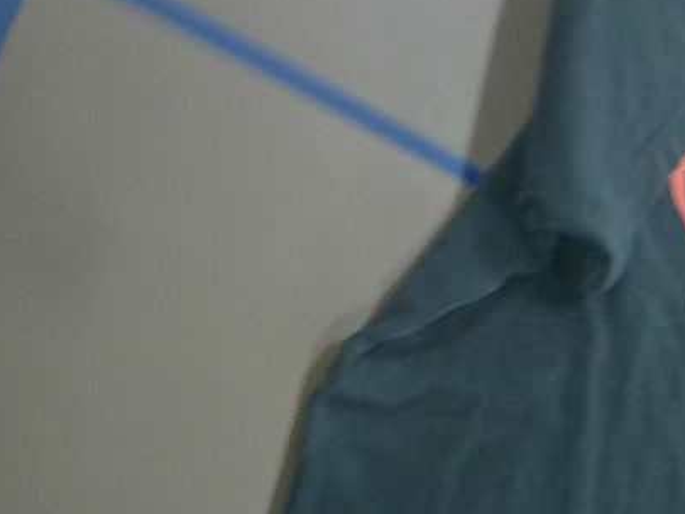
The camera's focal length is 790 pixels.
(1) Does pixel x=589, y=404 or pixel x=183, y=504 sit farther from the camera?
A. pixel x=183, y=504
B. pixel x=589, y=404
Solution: B
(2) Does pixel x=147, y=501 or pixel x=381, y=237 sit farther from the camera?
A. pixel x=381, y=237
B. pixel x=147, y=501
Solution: A
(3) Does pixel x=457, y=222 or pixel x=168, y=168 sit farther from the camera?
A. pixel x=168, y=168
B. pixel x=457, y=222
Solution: B
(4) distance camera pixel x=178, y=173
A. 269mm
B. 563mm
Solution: A
